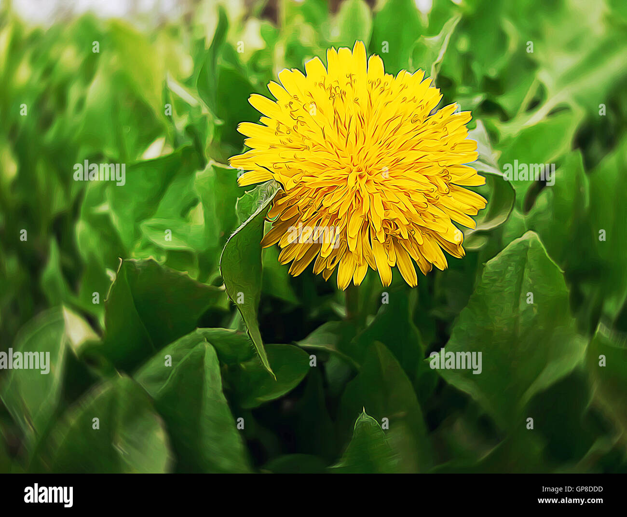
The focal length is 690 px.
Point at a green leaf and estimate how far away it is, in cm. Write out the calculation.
Position in the image: (514, 331)
Edge pixels: (495, 420), (537, 235)
Size in pixels = √((537 - 495)² + (420 - 235)²) = 190 px
Real size ≈ 3.1 cm
Depth = focal length × real size / size in pixels = 690 × 3.1 / 190 = 11.3 cm
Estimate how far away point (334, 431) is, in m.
0.117
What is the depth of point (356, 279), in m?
0.112
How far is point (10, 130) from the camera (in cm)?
13.6
